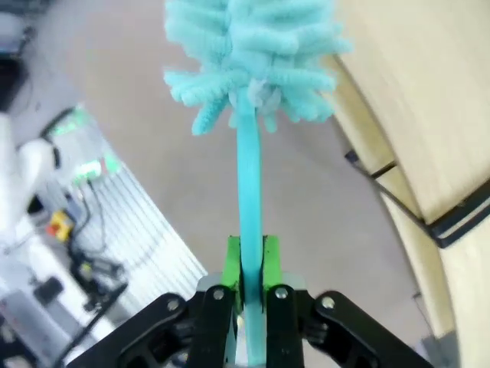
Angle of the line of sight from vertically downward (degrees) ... 17°
